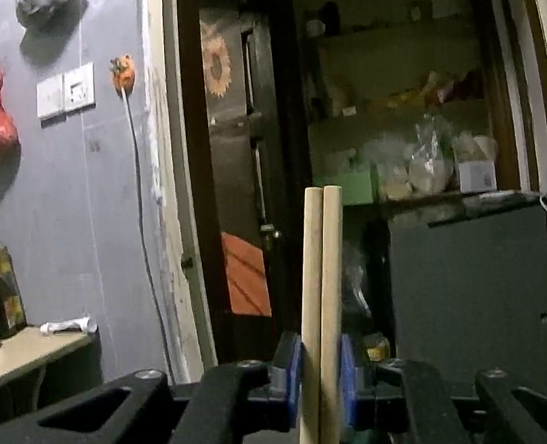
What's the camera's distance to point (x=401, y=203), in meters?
Somewhere near 1.892 m.
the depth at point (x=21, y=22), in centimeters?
That's 86.0 cm.
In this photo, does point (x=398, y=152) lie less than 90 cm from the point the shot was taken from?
No.
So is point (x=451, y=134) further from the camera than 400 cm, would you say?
No.
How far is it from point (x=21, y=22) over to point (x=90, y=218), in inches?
Looks like 18.9 in.
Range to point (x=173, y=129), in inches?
33.2 in.
